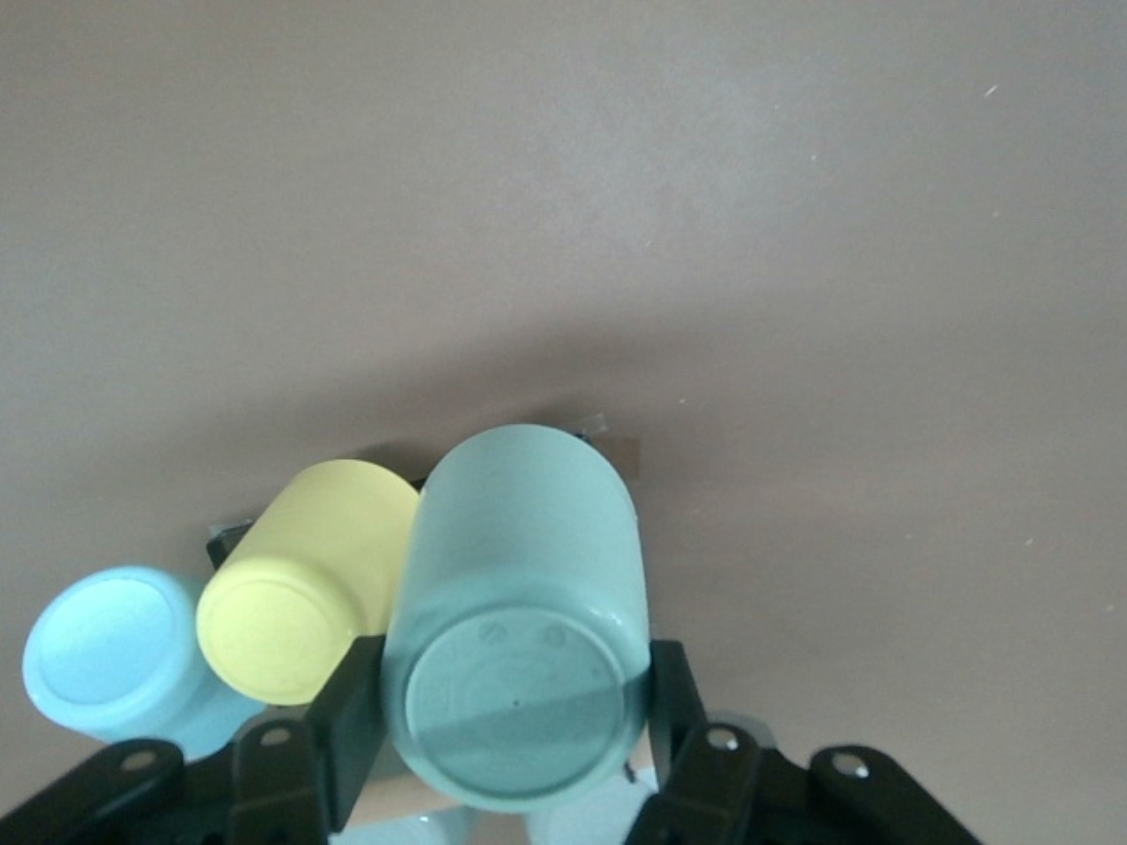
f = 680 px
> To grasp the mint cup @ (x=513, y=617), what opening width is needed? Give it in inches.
Somewhere near 2.1 in.
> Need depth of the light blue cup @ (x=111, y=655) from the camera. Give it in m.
Looks like 0.241 m.
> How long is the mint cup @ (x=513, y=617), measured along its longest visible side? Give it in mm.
My estimate is 102 mm.
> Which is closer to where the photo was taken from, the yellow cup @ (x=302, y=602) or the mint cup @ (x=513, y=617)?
It's the mint cup.
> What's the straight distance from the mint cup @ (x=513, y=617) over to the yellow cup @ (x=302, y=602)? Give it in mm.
122 mm
